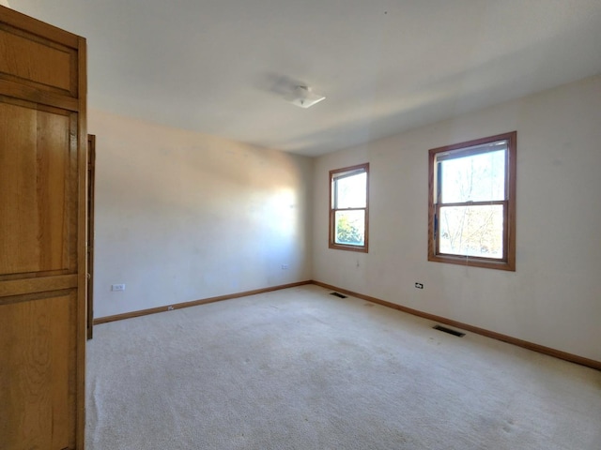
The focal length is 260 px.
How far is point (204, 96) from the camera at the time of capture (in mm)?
2801

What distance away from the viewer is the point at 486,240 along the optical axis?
312 centimetres

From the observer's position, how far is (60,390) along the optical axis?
3.92ft

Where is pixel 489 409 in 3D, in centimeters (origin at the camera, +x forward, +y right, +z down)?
(186, 134, 130)

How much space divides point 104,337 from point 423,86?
14.0 ft

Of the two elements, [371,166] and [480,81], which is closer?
[480,81]

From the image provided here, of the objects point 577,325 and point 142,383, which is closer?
point 142,383

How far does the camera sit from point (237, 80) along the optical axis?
2.48 m

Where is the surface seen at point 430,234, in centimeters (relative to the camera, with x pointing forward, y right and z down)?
(355, 176, 13)

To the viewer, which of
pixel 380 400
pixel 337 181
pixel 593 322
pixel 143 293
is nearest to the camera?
pixel 380 400

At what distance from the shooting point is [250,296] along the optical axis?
449 centimetres

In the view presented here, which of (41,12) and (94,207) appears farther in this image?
(94,207)

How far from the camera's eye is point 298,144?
15.1 feet

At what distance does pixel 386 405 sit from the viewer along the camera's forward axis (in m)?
1.89

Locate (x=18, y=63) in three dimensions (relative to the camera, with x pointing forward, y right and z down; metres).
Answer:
(1.08, -1.16, -0.67)

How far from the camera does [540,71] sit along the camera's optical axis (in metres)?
2.32

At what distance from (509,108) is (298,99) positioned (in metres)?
2.33

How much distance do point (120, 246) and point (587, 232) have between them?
5.09 meters

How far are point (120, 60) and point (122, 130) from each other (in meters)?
1.44

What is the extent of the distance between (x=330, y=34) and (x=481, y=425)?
284 cm

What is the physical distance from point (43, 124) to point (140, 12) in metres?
1.09

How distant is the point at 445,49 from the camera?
6.64 ft

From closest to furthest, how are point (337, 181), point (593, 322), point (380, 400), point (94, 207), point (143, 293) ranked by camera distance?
point (380, 400) < point (593, 322) < point (94, 207) < point (143, 293) < point (337, 181)
